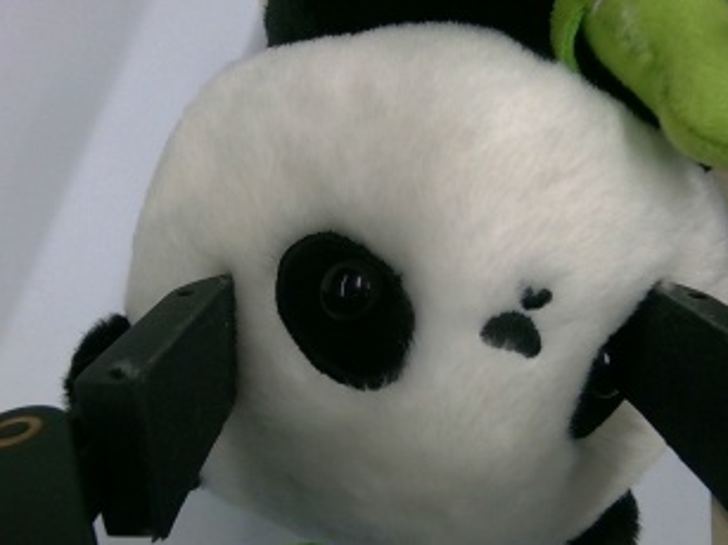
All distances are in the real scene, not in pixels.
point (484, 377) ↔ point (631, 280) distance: 2.8 cm
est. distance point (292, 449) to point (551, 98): 7.1 cm
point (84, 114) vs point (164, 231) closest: Point (164, 231)
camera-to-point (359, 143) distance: 8.2 cm
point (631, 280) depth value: 7.8 cm
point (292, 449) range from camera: 8.9 cm
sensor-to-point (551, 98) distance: 7.8 cm
